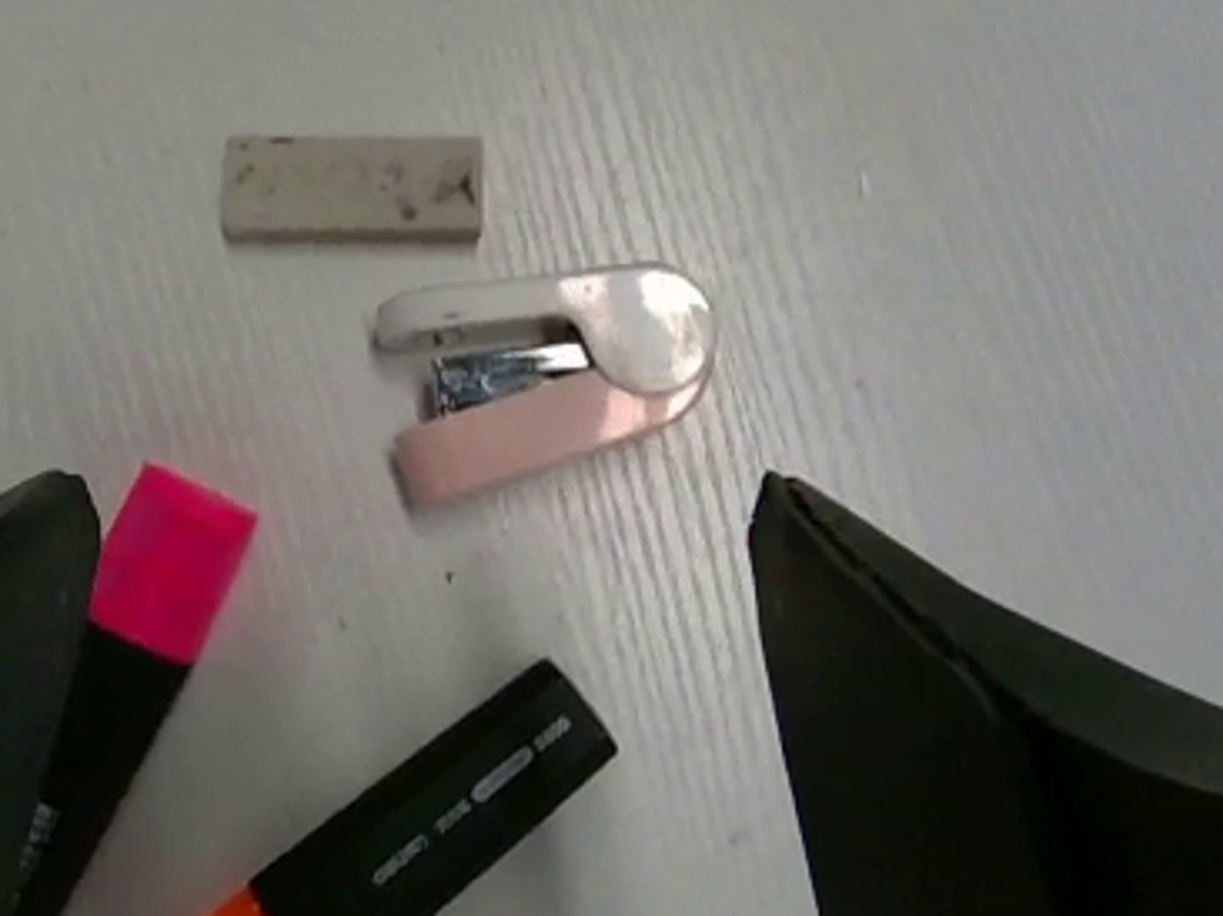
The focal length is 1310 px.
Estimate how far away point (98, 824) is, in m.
0.254
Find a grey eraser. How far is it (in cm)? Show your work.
Pixel: (395, 192)
Edges: (222, 190), (482, 190)
Apparent span = 482 − 222 = 260 px
Real span ≈ 5.4 cm
Distance from the camera = focal length × real span / apparent span = 1310 × 5.4 / 260 = 27.2 cm
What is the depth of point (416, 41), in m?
0.290
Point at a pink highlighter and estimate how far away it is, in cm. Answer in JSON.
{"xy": [175, 546], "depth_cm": 25.8}
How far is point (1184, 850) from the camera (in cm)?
6.1
